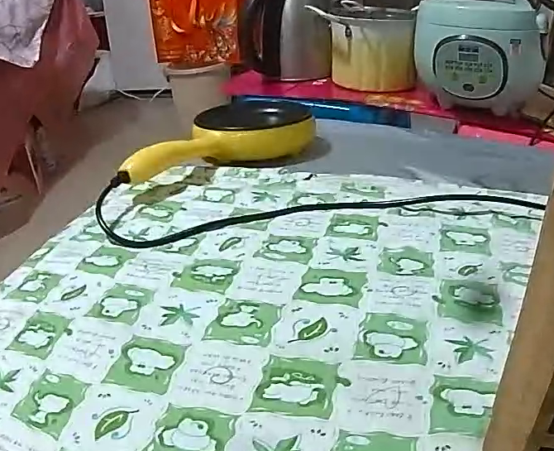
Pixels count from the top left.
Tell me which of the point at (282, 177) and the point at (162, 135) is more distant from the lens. Comparing the point at (282, 177) with the point at (162, 135), the object at greater depth is the point at (162, 135).
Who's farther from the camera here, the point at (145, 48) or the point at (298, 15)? Of the point at (145, 48) and the point at (298, 15), the camera is farther from the point at (145, 48).
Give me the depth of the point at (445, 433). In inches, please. The point at (445, 433) sits 9.1 inches from the camera.
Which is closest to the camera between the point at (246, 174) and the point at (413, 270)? Comparing the point at (246, 174) and the point at (413, 270), the smaller distance from the camera belongs to the point at (413, 270).
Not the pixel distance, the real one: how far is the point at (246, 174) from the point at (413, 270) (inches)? A straight line from the point at (246, 174) to the point at (413, 270) would be 9.9 inches long.
